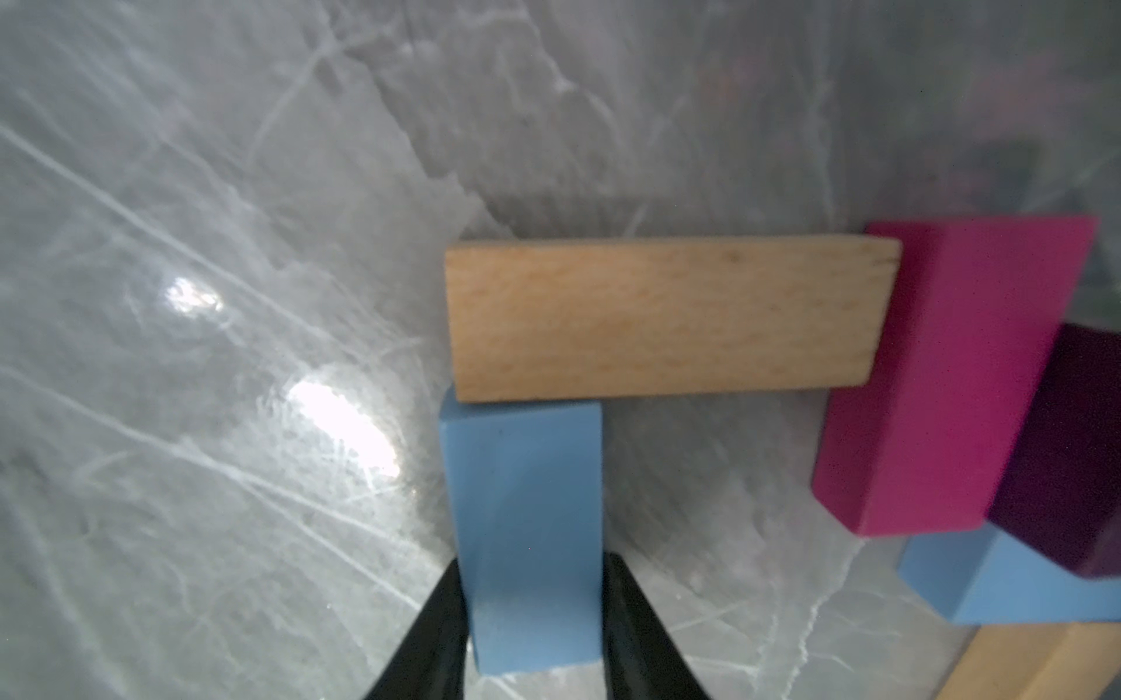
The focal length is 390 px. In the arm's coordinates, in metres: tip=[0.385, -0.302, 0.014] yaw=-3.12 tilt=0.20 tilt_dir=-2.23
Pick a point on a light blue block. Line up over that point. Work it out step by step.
Light blue block: pixel (523, 453)
Spot straight below the gripper: (547, 573)
Error right in the image ≈ -0.006 m
Error up in the image ≈ 0.040 m
Image right, in the arm's axes = (cos(yaw), sin(yaw)) = (cos(-3.12), sin(-3.12)) = (-1.000, -0.022)
Image up, in the arm's axes = (-sin(yaw), cos(yaw)) = (0.022, -1.000)
Move = error right · image right + error up · image up = -0.006 · (-1.000, -0.022) + 0.040 · (0.022, -1.000) = (0.007, -0.040) m
New position = tip + move = (0.385, -0.302) + (0.007, -0.040) = (0.392, -0.342) m
Distance to move = √(0.007² + (-0.040)²) = 0.041 m
Already lined up (within 0.02 m)? 0.041 ≥ 0.02, so no
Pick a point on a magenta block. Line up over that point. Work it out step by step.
Magenta block: pixel (920, 431)
Spot straight below the gripper: (547, 573)
Error right in the image ≈ 0.069 m
Error up in the image ≈ 0.042 m
Image right, in the arm's axes = (cos(yaw), sin(yaw)) = (cos(-3.12), sin(-3.12)) = (-1.000, -0.022)
Image up, in the arm's axes = (-sin(yaw), cos(yaw)) = (0.022, -1.000)
Move = error right · image right + error up · image up = 0.069 · (-1.000, -0.022) + 0.042 · (0.022, -1.000) = (-0.068, -0.044) m
New position = tip + move = (0.385, -0.302) + (-0.068, -0.044) = (0.317, -0.346) m
Distance to move = √((-0.068)² + (-0.044)²) = 0.081 m
Already lined up (within 0.02 m)? 0.081 ≥ 0.02, so no
